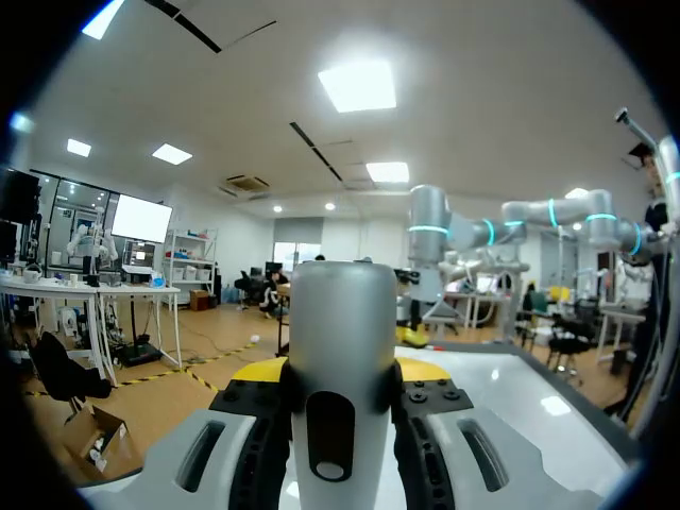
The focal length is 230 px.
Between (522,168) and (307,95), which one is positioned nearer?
(307,95)

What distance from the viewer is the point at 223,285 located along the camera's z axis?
479.1 centimetres

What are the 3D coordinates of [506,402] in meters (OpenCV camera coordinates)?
(0.327, 0.283, 0.303)

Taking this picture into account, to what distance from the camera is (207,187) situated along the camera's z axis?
399.3 cm

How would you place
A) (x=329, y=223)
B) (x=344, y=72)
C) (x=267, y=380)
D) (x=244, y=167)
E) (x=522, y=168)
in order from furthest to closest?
(x=329, y=223)
(x=244, y=167)
(x=522, y=168)
(x=344, y=72)
(x=267, y=380)

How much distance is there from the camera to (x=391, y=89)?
1.518 metres

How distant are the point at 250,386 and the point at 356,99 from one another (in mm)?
2248

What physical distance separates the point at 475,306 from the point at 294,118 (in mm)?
4793

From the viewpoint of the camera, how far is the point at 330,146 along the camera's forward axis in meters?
2.707

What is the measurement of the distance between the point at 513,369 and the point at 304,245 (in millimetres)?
5531

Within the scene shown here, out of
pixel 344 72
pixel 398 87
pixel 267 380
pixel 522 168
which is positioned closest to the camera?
pixel 267 380

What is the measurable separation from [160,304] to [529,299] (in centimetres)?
632.0

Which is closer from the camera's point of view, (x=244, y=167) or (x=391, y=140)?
(x=391, y=140)

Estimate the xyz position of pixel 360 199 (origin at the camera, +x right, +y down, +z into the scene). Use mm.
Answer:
(306, -1277, 4386)

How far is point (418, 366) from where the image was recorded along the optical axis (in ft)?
0.281

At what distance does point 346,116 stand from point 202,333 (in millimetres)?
3257

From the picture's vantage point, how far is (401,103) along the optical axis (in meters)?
1.767

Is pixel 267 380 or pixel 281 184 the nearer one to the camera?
pixel 267 380

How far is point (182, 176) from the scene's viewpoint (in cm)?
332.7

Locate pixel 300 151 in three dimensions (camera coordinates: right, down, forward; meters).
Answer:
(-0.634, -1.564, 2.841)

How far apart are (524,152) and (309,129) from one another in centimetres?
273.4

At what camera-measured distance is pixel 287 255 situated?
5823 millimetres

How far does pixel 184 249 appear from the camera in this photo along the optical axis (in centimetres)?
379.6
